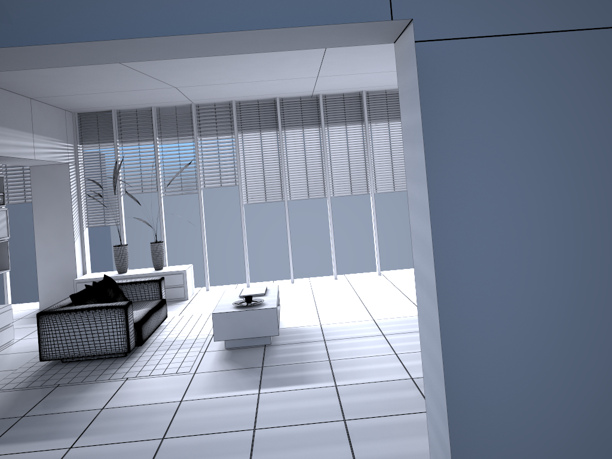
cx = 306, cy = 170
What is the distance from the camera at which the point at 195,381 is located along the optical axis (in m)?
4.48

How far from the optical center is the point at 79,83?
21.2ft

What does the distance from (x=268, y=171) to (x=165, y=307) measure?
9.83 ft

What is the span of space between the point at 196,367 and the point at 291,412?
143 centimetres

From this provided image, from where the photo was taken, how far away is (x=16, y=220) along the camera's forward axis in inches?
602

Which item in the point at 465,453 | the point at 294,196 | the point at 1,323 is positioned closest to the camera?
the point at 465,453

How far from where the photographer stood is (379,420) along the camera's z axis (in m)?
3.48

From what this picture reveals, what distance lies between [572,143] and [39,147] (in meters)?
6.89

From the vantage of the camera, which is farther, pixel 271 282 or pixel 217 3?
pixel 271 282

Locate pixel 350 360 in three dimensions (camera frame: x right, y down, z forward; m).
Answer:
(0.40, 1.69, 4.69)

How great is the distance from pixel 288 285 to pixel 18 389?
4.42m

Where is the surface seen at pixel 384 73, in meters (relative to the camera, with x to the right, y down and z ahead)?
(1.10, -1.37, 7.40)

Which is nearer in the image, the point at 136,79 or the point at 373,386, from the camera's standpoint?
the point at 373,386

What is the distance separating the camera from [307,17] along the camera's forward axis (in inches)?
96.6

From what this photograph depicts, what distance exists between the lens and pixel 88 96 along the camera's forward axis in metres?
7.33

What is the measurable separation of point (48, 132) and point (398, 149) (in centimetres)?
541

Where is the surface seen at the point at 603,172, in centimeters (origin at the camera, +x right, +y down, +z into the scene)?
(140, 1, 249)

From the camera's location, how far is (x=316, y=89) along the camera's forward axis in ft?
27.2

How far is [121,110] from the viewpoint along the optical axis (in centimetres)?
875

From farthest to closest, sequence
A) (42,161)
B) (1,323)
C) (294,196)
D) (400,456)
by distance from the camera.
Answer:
1. (294,196)
2. (42,161)
3. (1,323)
4. (400,456)

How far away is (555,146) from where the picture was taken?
2.48 metres

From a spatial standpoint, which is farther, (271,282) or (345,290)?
(271,282)

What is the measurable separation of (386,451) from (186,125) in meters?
6.77
